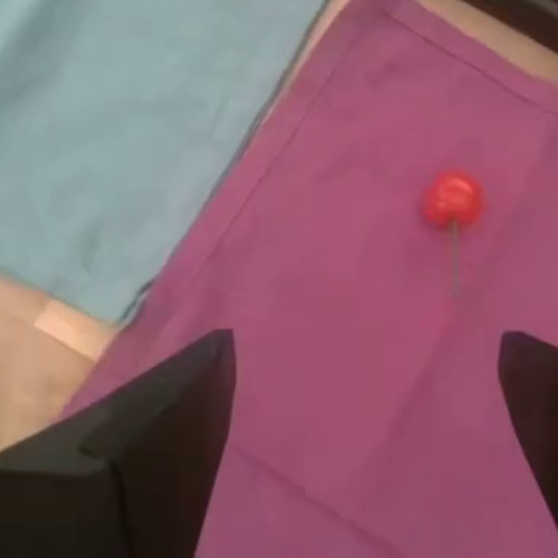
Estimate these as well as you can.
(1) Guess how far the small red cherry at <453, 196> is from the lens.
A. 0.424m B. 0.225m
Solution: B. 0.225m
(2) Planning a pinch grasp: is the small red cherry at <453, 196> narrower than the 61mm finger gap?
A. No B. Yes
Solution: B. Yes
